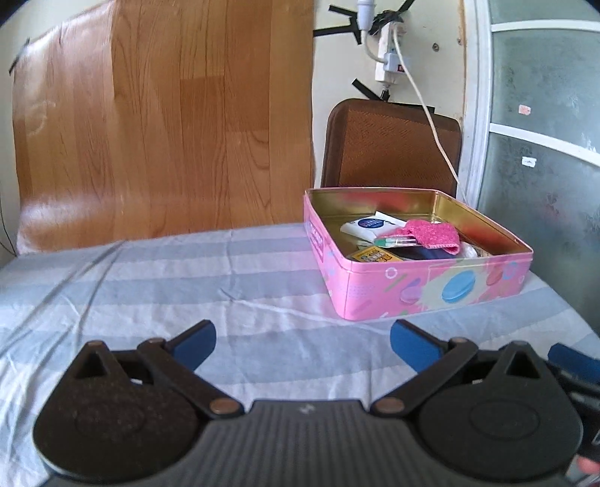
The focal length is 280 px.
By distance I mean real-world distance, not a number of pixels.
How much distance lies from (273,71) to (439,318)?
0.528m

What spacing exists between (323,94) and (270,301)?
17.58 inches

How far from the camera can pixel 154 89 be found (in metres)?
0.422

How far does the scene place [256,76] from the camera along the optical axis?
466 mm

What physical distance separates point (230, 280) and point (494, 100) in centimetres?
71.4

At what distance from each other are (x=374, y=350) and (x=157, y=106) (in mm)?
575

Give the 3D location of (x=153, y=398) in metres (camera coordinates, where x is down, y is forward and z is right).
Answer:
(0.036, 0.055, -0.039)

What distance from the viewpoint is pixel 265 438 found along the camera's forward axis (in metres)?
0.048

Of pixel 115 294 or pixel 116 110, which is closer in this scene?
pixel 115 294

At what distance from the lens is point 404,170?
60.8cm

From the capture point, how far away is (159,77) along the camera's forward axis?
411 mm

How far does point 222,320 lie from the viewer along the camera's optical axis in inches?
11.46

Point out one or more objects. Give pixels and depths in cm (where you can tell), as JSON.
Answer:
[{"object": "striped blue-and-white sheet", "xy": [150, 285], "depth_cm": 34.2}, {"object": "pink tin", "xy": [431, 289], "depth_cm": 28.9}, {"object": "taped power strip", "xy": [388, 56], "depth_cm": 43.1}, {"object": "brown cushion", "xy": [393, 146], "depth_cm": 57.3}, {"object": "yellow printed box", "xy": [375, 257]}, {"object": "dark blue round label", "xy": [366, 224], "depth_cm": 51.2}]

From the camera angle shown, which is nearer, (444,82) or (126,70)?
(126,70)

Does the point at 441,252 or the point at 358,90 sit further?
the point at 358,90

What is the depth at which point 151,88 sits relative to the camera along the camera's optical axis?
41.8 cm

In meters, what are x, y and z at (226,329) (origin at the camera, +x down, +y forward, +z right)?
(0.080, 0.279, -0.086)

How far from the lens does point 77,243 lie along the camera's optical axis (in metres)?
0.479
